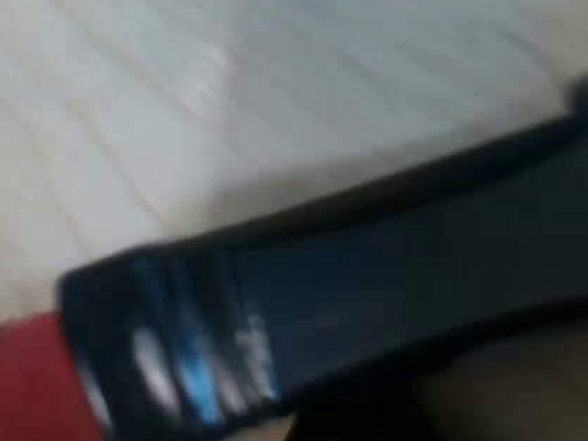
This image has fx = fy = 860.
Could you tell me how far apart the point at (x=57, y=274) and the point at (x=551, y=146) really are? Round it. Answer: About 8 centimetres.
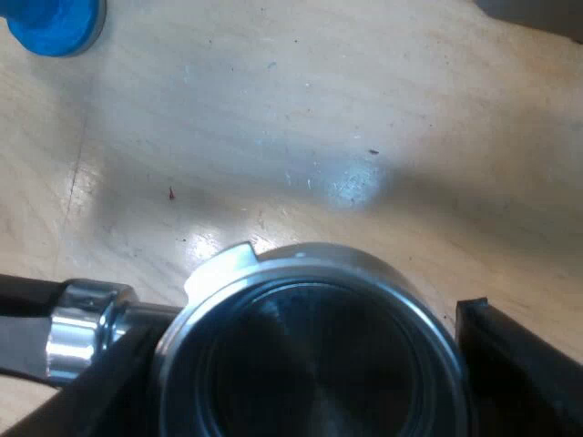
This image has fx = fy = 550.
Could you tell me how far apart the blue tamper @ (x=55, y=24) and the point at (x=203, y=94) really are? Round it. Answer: About 7 centimetres.
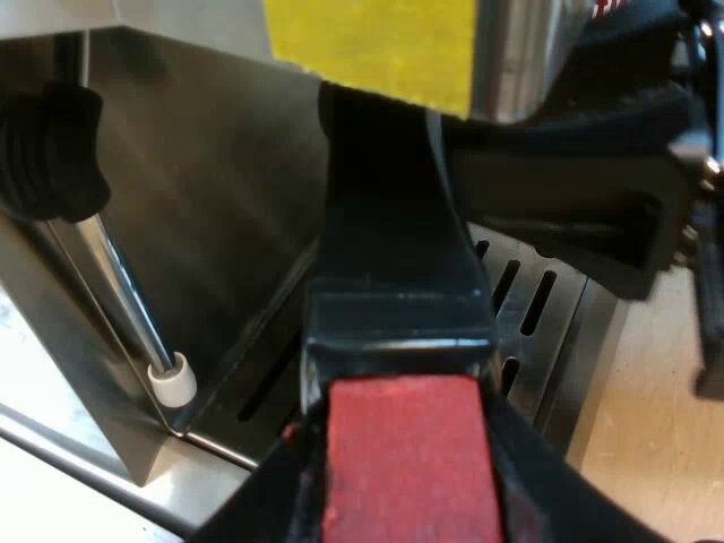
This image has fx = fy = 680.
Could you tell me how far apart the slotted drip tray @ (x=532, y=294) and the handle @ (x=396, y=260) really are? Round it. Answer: About 19 centimetres.
